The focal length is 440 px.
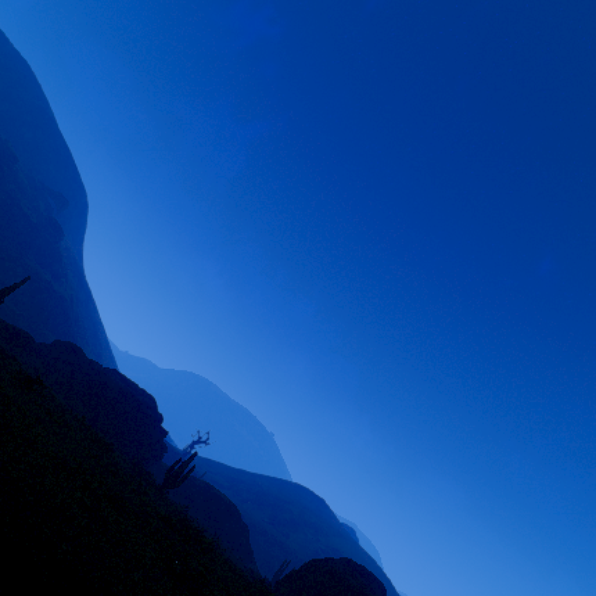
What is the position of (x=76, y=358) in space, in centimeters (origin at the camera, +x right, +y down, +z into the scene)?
(-1998, 543, 3987)

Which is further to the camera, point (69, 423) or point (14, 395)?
point (69, 423)

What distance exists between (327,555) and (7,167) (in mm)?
86065

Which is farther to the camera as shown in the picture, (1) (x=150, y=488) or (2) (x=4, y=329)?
(2) (x=4, y=329)

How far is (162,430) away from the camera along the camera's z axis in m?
43.2

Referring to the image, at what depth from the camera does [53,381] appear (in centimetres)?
3448

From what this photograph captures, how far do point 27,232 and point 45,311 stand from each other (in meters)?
15.8

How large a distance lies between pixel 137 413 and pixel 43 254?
166ft

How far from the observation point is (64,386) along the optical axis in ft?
114

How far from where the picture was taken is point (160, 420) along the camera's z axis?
131 ft

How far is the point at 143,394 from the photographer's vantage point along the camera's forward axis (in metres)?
41.6

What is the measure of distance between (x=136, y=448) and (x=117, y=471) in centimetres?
2685

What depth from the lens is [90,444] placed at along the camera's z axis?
16948 millimetres

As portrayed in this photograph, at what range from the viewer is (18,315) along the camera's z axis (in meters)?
60.6

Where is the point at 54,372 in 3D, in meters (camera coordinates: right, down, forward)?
(-19.90, 6.05, 36.09)

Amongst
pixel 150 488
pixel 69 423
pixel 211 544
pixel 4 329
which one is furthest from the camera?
pixel 4 329

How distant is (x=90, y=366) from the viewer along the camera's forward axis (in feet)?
129

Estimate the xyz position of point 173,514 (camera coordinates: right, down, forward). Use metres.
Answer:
(-5.57, 9.67, 19.80)

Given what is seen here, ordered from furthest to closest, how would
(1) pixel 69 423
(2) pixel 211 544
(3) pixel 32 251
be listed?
(3) pixel 32 251 → (1) pixel 69 423 → (2) pixel 211 544

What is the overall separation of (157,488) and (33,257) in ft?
200

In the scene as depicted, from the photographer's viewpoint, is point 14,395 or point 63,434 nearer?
point 14,395

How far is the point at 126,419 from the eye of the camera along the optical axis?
120 feet

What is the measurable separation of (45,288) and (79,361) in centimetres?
3512
